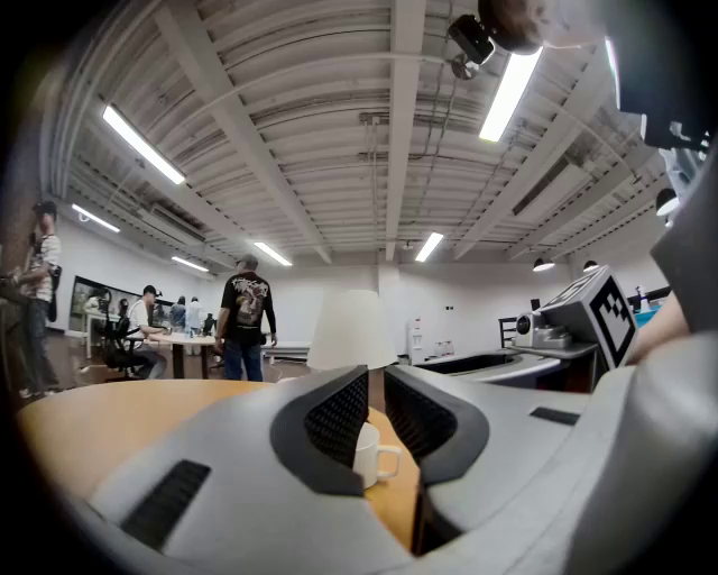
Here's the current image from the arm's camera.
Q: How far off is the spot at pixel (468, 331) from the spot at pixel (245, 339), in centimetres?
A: 410.9 centimetres
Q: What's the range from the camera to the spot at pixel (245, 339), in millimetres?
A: 1229 millimetres
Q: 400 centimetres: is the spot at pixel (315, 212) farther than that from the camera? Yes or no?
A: no
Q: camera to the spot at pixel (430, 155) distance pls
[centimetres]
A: 159.2 centimetres
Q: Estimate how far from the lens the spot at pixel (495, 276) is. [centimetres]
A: 371.2 centimetres
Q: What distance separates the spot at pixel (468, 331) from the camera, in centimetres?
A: 349.7 centimetres
